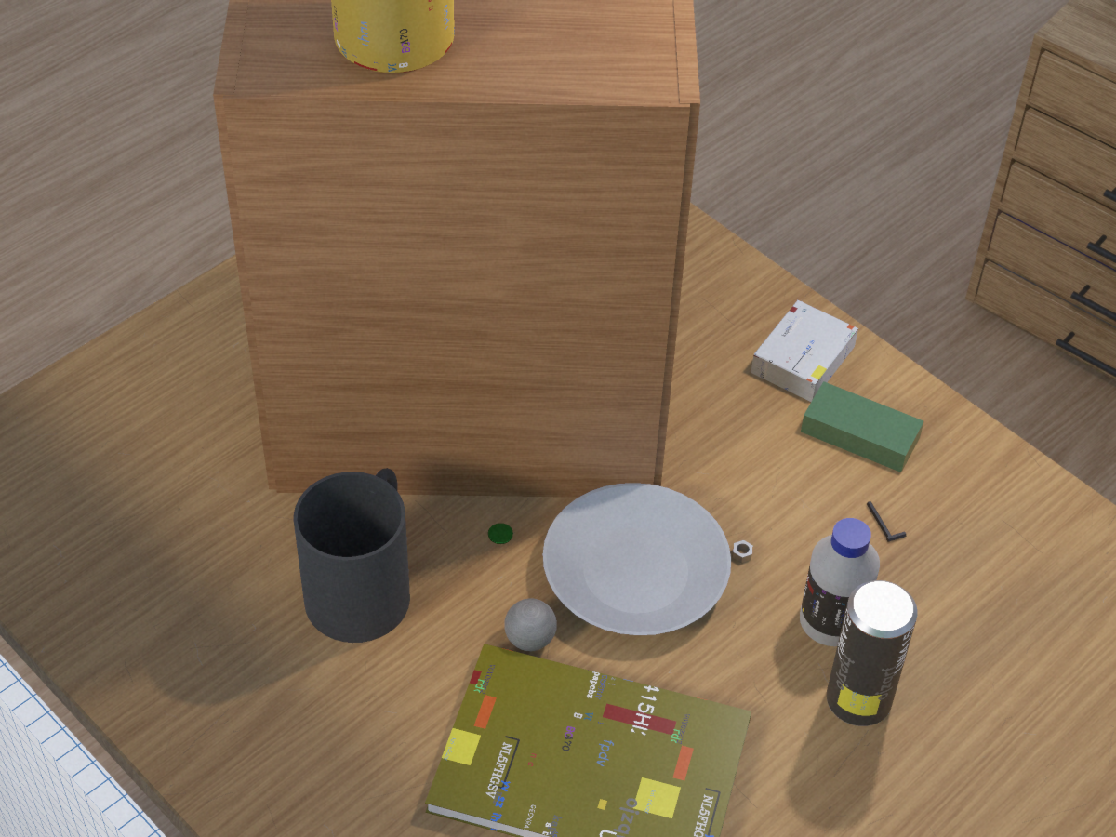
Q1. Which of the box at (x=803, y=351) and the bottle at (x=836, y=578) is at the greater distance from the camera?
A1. The box.

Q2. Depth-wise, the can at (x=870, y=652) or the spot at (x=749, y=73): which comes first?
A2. The can at (x=870, y=652).

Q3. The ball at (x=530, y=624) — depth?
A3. Around 1.59m.

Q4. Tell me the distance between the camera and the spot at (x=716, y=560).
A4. Around 1.66m.

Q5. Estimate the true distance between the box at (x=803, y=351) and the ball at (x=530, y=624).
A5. Around 0.40m.

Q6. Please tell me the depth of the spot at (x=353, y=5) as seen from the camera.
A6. Around 1.35m.

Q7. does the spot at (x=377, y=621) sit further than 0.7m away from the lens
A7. Yes.

